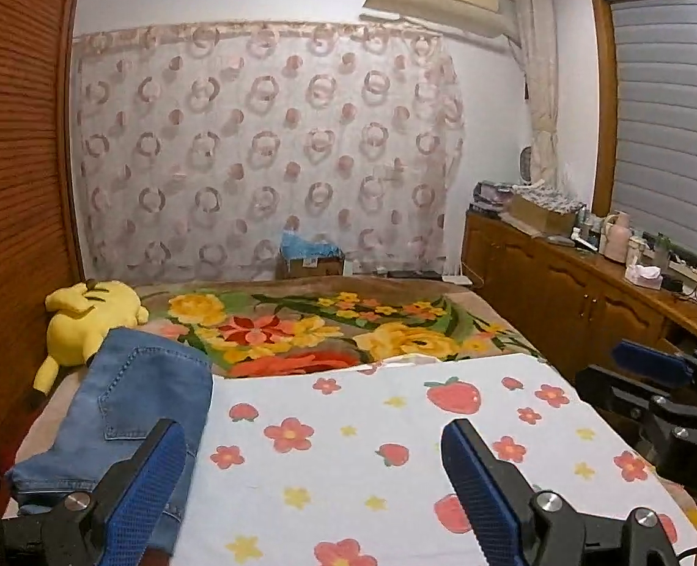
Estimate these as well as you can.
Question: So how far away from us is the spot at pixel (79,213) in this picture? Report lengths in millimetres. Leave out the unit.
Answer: 1699

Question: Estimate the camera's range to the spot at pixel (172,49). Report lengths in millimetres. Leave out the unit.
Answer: 1557

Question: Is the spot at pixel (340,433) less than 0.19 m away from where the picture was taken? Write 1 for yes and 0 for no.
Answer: 0

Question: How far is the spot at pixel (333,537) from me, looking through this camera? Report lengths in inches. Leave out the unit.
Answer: 10.3

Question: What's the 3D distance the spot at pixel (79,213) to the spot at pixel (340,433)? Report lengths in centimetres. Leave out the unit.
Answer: 205.9

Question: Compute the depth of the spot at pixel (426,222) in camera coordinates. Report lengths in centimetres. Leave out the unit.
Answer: 222.5

